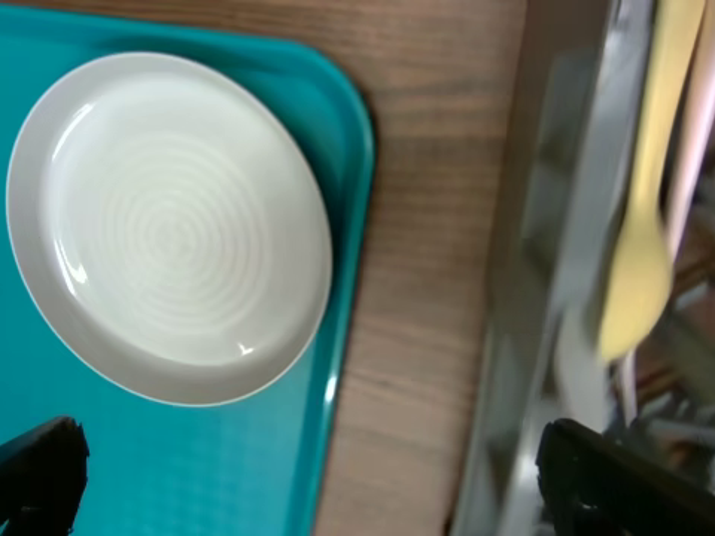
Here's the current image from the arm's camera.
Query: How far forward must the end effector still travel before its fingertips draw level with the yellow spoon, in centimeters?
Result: Around 7.1 centimeters
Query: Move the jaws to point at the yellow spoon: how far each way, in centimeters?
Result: Right by 10.8 centimeters, then up by 0.5 centimeters
